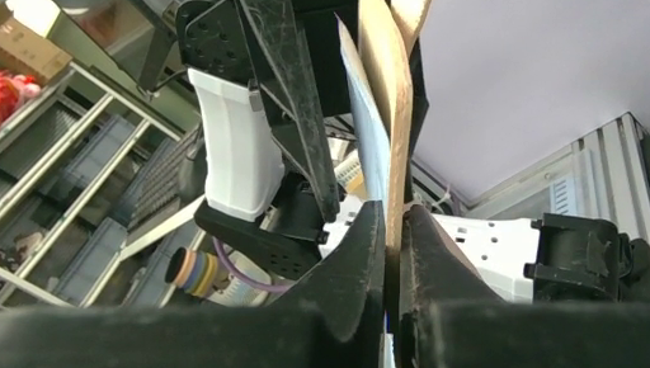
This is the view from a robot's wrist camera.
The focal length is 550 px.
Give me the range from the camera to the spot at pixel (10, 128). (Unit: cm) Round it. Around 372 centimetres
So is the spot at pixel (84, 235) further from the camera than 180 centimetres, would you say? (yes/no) Yes
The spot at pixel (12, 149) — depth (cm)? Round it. Around 386 centimetres
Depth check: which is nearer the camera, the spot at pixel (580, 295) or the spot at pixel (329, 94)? The spot at pixel (329, 94)
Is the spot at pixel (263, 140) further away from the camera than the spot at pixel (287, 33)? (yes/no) Yes
